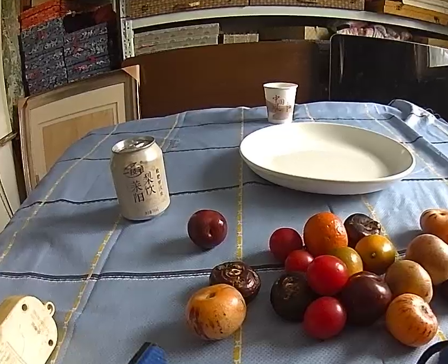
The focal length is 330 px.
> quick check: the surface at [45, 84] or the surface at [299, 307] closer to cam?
The surface at [299, 307].
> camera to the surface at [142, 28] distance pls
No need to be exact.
1.45 m.
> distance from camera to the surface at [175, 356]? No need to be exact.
0.22 m.
